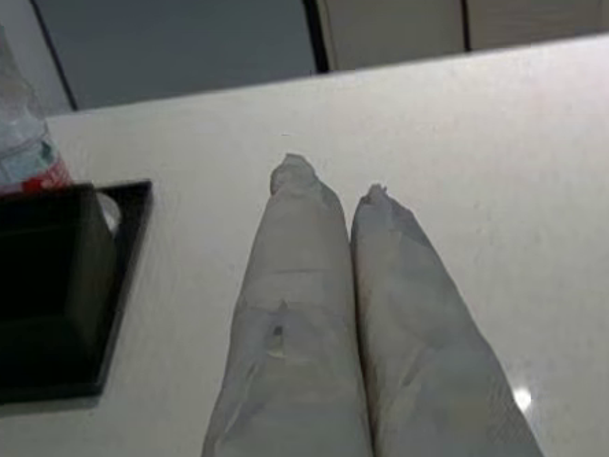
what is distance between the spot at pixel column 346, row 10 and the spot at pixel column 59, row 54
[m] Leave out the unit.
0.69
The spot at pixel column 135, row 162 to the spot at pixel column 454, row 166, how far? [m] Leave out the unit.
0.31
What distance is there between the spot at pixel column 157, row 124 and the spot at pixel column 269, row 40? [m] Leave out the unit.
1.26
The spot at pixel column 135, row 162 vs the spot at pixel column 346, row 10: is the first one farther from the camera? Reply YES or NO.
NO
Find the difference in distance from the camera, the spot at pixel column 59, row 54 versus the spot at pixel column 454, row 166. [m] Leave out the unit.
1.39
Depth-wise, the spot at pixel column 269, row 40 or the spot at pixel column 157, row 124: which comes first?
spot at pixel column 157, row 124
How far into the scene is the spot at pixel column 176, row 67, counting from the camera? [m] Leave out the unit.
2.17
